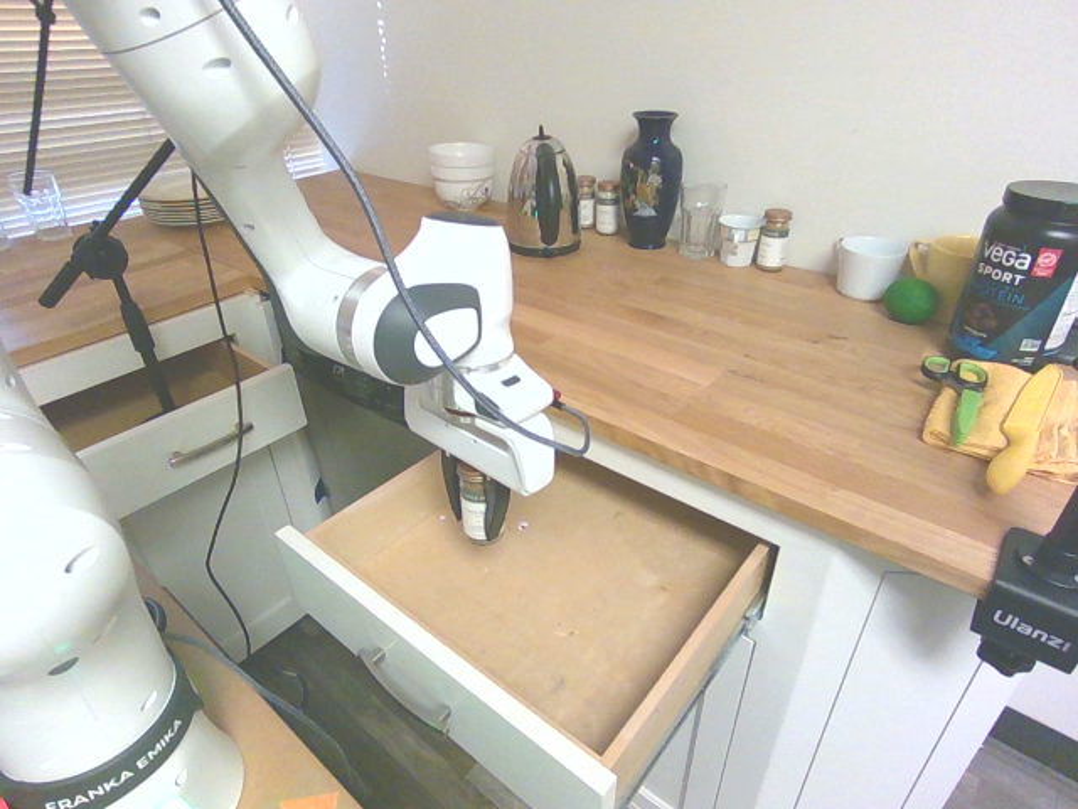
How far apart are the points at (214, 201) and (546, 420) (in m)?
0.330
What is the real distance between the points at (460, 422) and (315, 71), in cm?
36.0
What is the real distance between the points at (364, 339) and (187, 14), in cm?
23.8
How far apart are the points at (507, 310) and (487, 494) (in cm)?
20.4
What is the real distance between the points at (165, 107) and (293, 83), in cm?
7.0
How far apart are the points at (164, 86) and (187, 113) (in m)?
0.017
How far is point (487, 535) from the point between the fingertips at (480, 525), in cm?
2.7
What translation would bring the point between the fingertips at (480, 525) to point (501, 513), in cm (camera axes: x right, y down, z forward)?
2.5, -1.9, -3.3
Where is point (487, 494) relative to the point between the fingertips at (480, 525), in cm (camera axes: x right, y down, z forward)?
1.2, -4.2, -5.2
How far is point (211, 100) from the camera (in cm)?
35.9
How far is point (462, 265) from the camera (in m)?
0.555
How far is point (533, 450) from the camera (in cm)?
61.5
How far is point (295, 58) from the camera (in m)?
0.374
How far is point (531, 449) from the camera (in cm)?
61.3
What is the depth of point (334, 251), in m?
0.578
